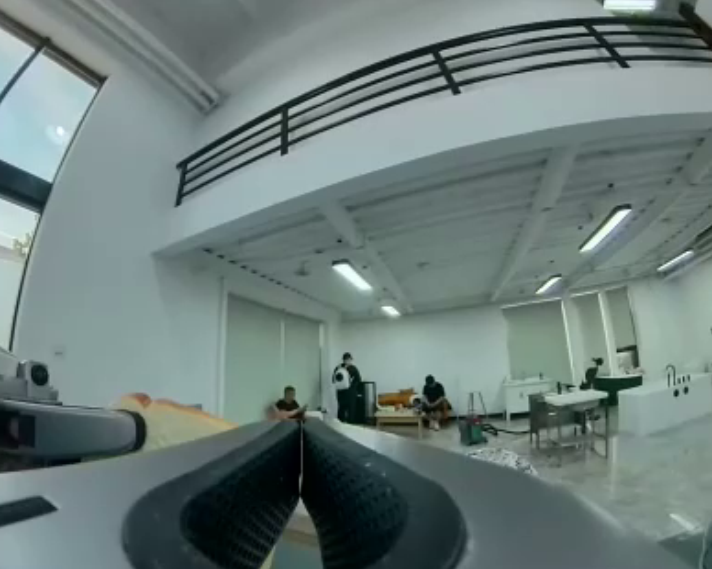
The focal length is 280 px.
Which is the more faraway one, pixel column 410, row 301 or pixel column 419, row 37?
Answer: I think pixel column 410, row 301.
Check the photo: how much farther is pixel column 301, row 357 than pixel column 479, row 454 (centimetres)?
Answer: It's 415 cm deeper.
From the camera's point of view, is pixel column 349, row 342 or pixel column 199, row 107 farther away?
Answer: Pixel column 349, row 342 is the farther one.
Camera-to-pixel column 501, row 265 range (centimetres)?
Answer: Pixel column 501, row 265 sits about 458 cm away.
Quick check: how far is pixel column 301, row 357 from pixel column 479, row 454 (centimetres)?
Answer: Straight line: 447 cm.
